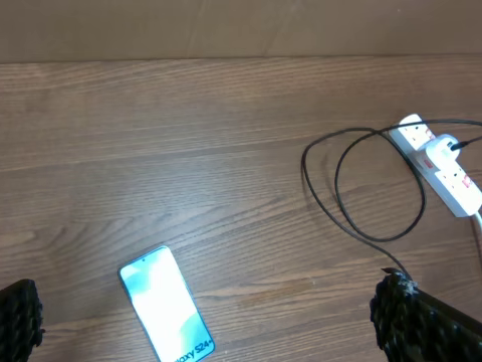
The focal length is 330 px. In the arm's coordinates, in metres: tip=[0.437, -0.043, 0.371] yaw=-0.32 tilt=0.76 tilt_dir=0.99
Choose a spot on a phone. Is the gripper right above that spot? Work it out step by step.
Phone: at (180, 337)
Where the gripper would land: (130, 278)
Offset right in the image ≈ 0.069 m
Offset up in the image ≈ -0.076 m
Image right, in the arm's axes = (cos(yaw), sin(yaw)) = (cos(-0.32), sin(-0.32)) = (0.949, -0.315)
Image up, in the arm's axes = (-sin(yaw), cos(yaw)) = (0.315, 0.949)
Move = offset right · image right + offset up · image up = 0.069 · (0.949, -0.315) + (-0.076) · (0.315, 0.949) = (0.042, -0.094) m
New position = tip + move = (0.437, -0.043) + (0.042, -0.094) = (0.479, -0.137) m
Length of the move = √(0.042² + (-0.094)²) = 0.103 m
Lined up (within 0.02 m)? 0.103 ≥ 0.02, so no
